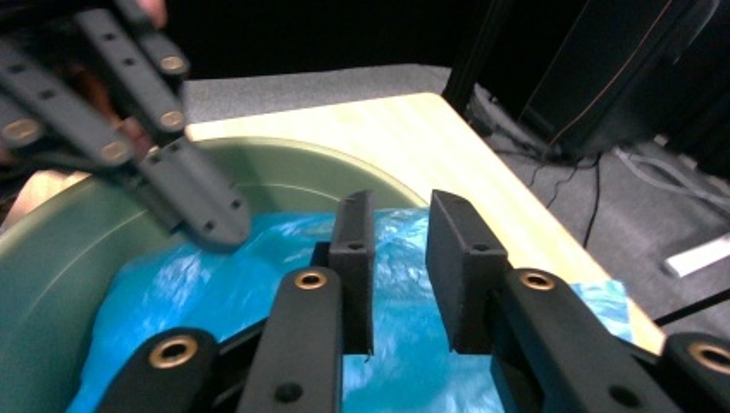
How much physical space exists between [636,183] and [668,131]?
406mm

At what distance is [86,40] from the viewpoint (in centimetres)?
12.7

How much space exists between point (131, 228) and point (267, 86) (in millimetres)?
1368

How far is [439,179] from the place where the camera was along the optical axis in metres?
0.516

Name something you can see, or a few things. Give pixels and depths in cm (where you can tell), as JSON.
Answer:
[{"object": "bag", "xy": [259, 284]}, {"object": "bucket", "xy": [52, 250], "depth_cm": 16.9}]

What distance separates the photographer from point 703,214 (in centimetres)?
155.3

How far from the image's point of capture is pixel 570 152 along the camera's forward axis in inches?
60.43

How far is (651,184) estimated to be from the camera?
1.632 metres

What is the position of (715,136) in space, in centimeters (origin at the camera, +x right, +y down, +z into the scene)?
(154.6, -30.5, 163.8)

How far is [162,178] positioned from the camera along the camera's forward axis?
0.115 m

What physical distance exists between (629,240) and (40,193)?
1.657 m

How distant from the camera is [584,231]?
4.499 ft

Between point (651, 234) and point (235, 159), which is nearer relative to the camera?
point (235, 159)

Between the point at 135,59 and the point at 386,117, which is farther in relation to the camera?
the point at 386,117

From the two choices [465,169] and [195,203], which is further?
[465,169]

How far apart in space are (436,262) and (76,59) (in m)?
0.150

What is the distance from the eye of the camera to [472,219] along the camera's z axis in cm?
8.7

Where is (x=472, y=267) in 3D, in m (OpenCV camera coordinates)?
(0.021, 0.012, 0.074)
